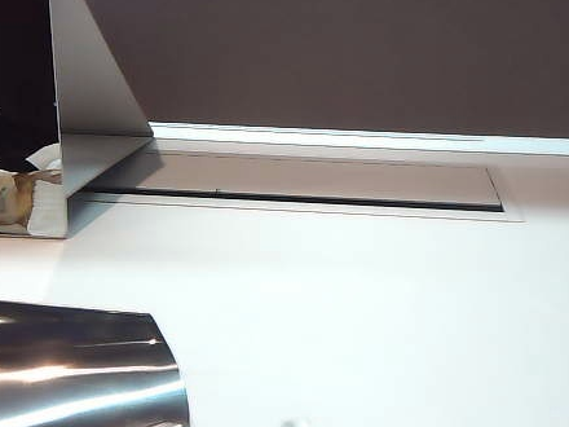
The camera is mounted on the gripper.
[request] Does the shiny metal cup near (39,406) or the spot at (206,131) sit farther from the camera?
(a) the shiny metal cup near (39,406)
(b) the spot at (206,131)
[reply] (b) the spot at (206,131)
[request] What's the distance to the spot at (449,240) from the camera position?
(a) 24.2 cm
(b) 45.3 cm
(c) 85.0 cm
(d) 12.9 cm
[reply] (b) 45.3 cm
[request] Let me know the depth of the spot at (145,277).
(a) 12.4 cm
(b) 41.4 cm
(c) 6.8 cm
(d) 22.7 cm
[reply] (b) 41.4 cm
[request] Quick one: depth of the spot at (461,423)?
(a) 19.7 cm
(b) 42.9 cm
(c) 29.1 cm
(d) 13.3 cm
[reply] (c) 29.1 cm
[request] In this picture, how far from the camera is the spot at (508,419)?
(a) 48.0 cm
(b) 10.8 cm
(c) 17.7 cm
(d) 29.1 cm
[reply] (d) 29.1 cm
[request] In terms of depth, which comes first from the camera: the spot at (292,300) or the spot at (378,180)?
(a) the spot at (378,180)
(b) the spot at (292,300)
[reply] (b) the spot at (292,300)
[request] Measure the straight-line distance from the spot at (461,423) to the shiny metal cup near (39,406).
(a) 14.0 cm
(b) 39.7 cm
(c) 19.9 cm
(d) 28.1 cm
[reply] (c) 19.9 cm
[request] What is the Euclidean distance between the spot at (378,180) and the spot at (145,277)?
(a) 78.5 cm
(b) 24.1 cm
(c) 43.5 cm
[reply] (b) 24.1 cm
